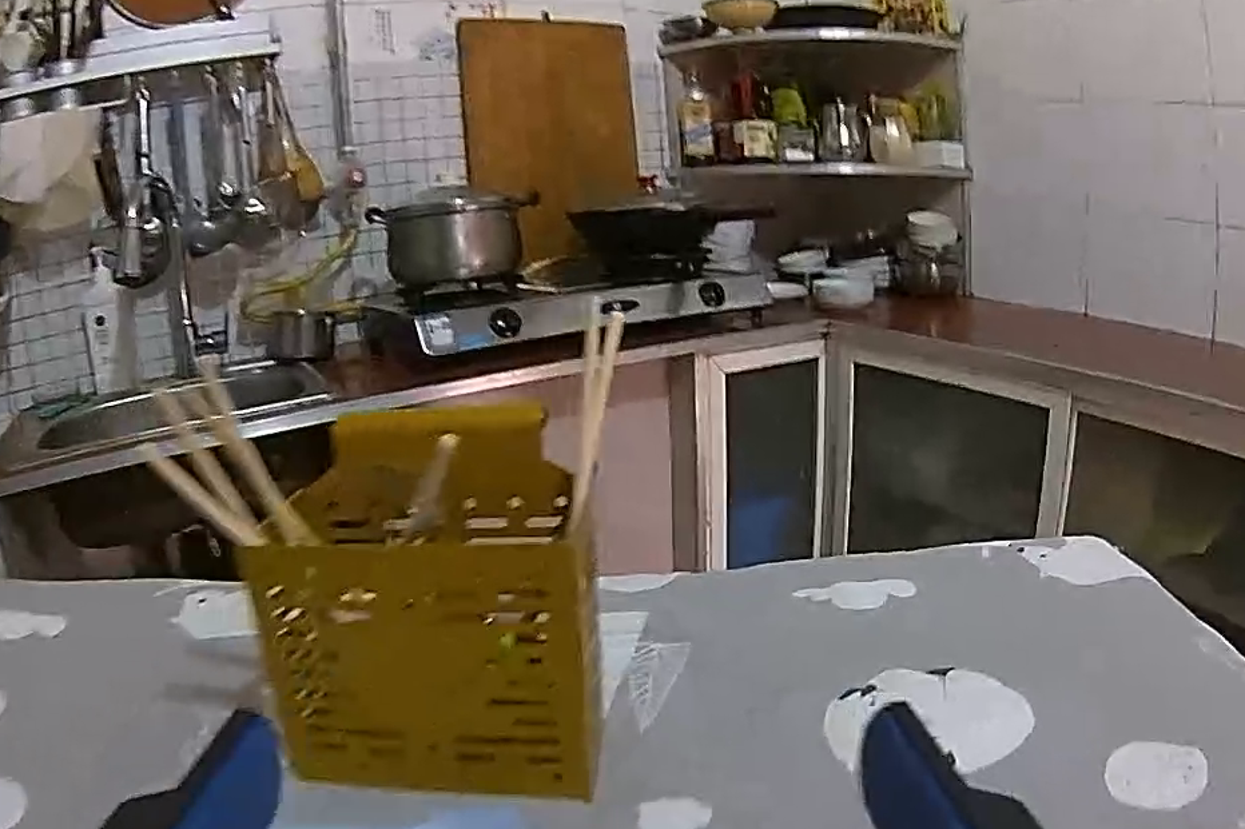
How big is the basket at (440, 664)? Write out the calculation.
Actual size ≈ 18.1 cm
Edges: (408, 412), (429, 790)
Size in pixels = √((429 − 408)² + (790 − 412)²) = 379 px
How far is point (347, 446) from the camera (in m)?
0.395
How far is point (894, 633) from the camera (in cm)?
45.3
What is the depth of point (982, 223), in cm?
172.6
